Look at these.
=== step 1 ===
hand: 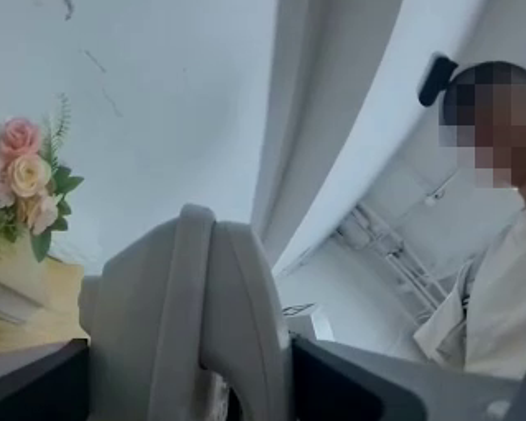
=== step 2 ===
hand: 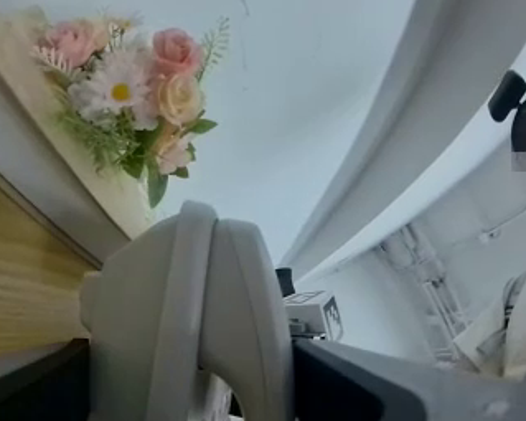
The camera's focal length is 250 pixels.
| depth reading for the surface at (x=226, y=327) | 6.9 cm |
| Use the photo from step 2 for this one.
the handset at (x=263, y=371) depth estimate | 6.5 cm |
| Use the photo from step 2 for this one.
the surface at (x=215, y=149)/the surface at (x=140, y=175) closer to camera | The surface at (x=140, y=175) |
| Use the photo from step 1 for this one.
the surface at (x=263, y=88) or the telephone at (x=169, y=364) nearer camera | The telephone at (x=169, y=364) |
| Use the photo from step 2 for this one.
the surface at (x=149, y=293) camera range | 7.2 cm |
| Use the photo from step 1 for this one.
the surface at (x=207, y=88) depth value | 43.9 cm |
